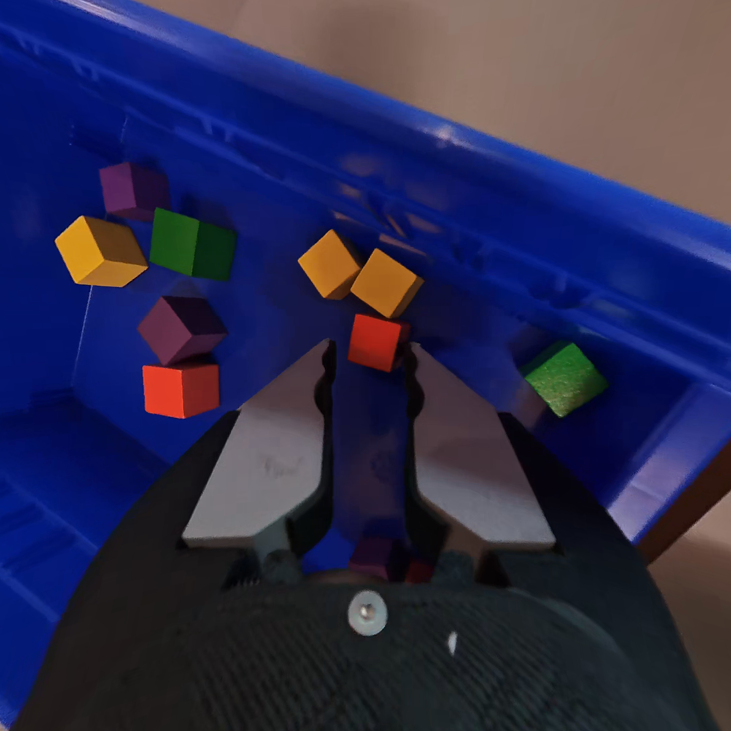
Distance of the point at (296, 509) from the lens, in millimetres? 67 mm
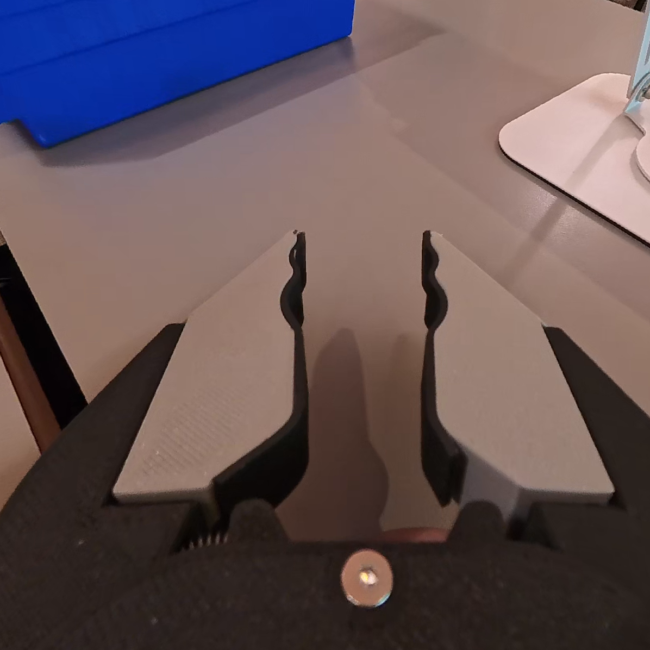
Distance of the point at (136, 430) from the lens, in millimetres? 76 mm
